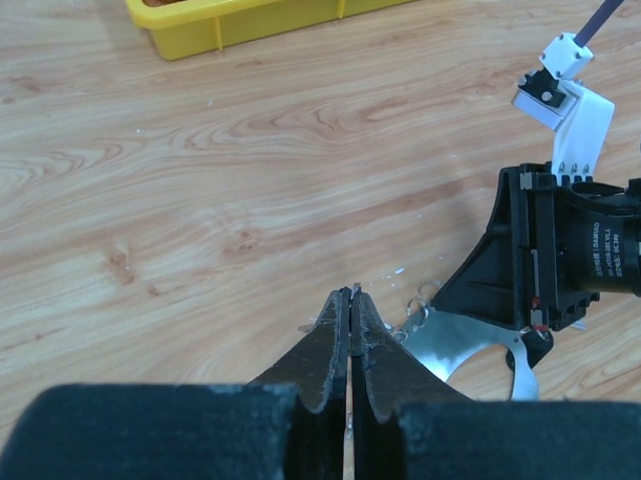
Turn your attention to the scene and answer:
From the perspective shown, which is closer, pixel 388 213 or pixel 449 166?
pixel 388 213

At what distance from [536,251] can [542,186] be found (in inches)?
1.45

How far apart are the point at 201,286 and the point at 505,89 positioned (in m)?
0.353

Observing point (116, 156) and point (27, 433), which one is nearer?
point (27, 433)

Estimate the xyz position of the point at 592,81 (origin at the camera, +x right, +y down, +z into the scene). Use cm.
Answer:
(29.7, -17.4, 47.4)

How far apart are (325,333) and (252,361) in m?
0.230

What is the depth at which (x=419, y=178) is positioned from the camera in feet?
1.307

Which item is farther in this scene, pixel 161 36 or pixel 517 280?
pixel 161 36

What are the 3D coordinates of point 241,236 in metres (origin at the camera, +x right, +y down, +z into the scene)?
(-0.060, -0.003, 0.359)

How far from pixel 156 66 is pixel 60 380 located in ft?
0.883

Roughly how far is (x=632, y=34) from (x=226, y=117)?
1.600ft

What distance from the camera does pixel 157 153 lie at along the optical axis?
379 mm

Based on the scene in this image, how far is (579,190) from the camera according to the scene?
9.93 inches

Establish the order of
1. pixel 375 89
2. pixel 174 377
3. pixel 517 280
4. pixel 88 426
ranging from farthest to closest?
pixel 375 89, pixel 174 377, pixel 517 280, pixel 88 426

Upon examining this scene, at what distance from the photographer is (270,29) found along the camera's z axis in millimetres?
430

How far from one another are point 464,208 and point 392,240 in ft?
0.247

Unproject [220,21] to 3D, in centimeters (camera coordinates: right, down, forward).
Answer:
(-8.3, -18.4, 39.1)

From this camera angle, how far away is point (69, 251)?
340 millimetres

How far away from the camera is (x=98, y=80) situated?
0.400 metres

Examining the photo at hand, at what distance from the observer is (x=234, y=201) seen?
37.0 centimetres

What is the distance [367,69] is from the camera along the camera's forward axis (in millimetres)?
441

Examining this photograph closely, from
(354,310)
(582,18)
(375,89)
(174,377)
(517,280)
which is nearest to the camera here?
(354,310)

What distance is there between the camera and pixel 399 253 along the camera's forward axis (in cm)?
36.8
